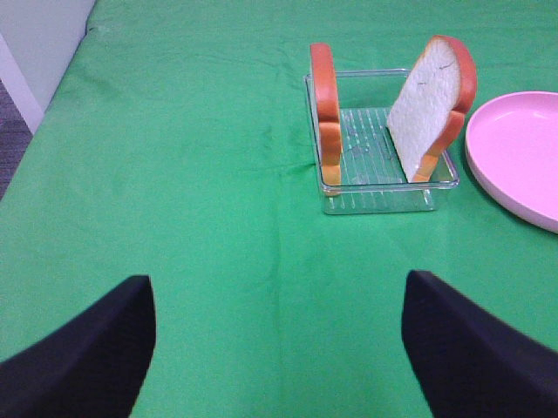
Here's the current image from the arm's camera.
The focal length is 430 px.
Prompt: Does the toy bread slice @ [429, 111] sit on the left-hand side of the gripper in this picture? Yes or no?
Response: no

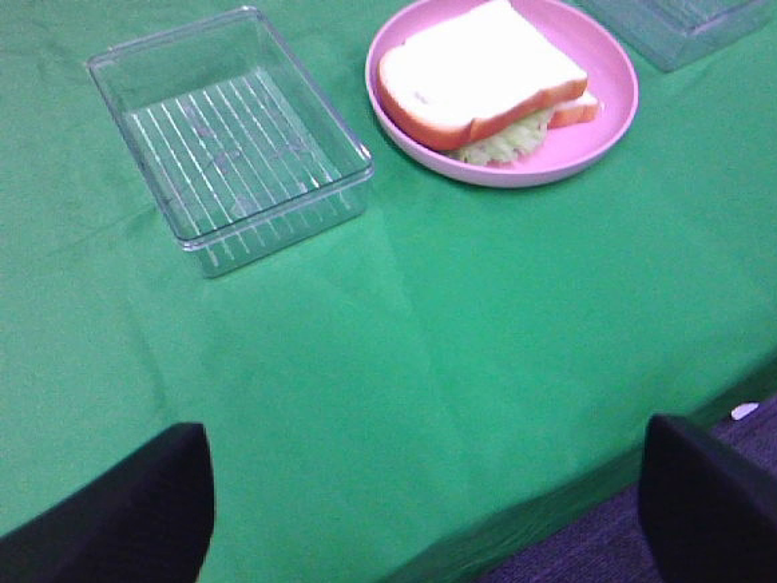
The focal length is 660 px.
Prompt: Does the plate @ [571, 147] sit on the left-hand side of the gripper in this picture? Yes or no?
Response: no

